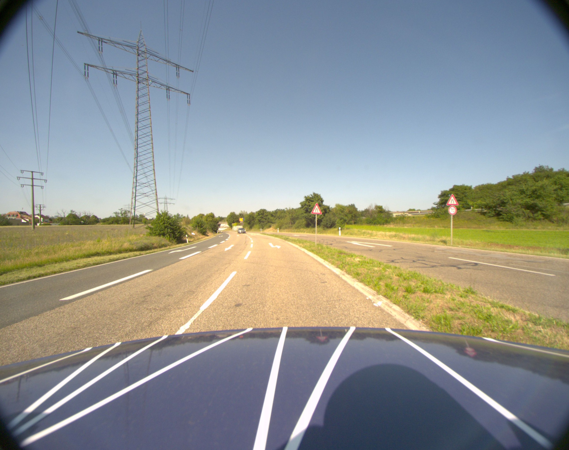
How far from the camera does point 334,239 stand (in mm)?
22805

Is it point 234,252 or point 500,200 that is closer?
point 234,252

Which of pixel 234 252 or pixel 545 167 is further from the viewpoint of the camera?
pixel 545 167

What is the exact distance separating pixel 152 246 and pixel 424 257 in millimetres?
21143

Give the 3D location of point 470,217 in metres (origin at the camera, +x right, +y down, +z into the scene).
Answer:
(41.13, -2.17, 44.31)

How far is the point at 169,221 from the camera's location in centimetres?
2458

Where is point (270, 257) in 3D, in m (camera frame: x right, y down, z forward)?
(-0.80, 1.62, 10.67)

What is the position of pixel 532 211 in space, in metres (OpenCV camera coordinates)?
(47.59, -2.95, 38.55)

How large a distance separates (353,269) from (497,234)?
27.7 metres

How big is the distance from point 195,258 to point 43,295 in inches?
239

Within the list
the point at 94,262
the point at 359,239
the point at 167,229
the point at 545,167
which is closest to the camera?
the point at 94,262

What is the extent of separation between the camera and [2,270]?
803 cm

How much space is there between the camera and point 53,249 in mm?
13477

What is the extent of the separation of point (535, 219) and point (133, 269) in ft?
193

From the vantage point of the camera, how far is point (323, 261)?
8.49 metres

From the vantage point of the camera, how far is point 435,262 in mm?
8075

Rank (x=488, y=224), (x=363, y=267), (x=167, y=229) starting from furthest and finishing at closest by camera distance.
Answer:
1. (x=488, y=224)
2. (x=167, y=229)
3. (x=363, y=267)

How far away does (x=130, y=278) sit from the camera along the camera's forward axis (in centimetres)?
708

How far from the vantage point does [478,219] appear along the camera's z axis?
41.9 metres

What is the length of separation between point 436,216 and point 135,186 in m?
78.2

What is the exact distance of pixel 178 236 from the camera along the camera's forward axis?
25015 millimetres

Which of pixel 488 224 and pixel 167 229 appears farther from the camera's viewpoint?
pixel 488 224

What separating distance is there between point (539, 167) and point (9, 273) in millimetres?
110800
